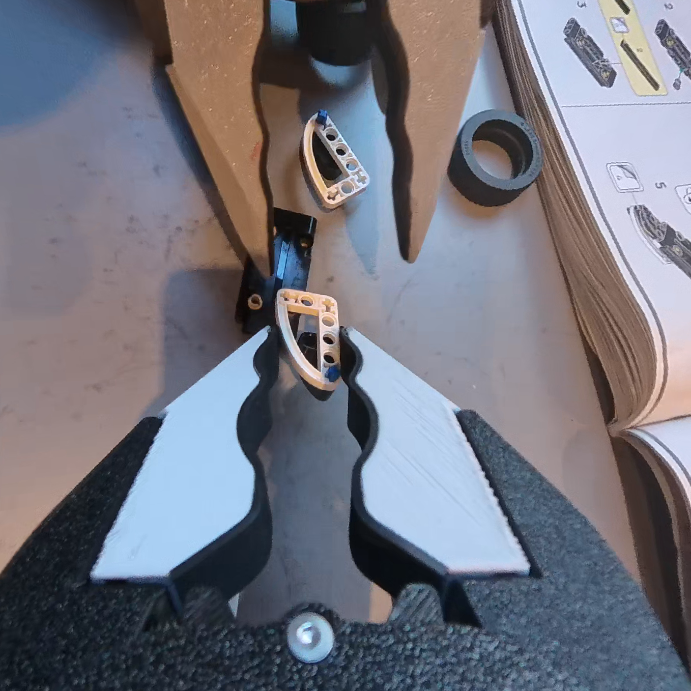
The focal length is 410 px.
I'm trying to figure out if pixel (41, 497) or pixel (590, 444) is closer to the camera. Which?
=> pixel (41, 497)
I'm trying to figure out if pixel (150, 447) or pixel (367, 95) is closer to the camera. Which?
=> pixel (150, 447)
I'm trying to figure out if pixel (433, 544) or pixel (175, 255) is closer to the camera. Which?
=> pixel (433, 544)
